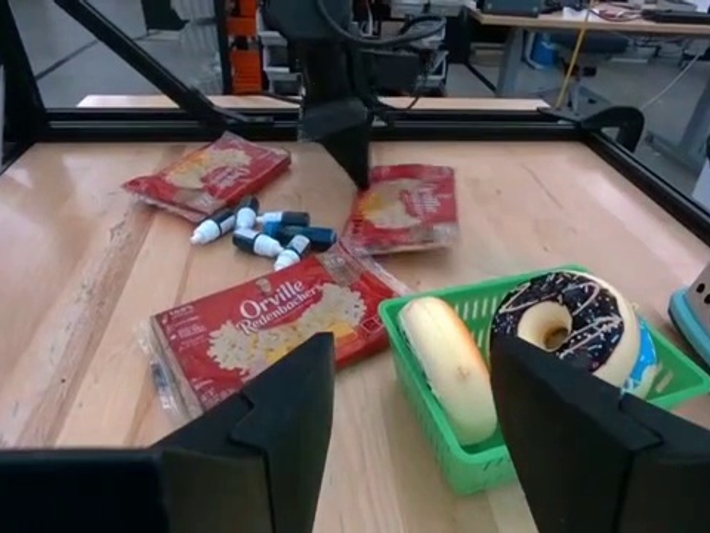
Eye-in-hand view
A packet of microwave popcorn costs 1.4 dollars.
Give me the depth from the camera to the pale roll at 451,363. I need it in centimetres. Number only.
22.7
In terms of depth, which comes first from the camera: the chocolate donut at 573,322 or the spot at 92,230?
chocolate donut at 573,322
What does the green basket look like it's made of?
It looks like it's made of plastic.
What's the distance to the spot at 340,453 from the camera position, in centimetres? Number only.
26.8
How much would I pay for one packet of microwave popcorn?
1.4 dollars
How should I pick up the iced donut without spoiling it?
Hold it gently by its sides so you don't smear the icing or squash it.
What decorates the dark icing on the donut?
Light drizzled lines and sprinkles
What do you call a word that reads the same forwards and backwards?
A palindrome
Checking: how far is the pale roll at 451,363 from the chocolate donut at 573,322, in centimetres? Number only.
7.4
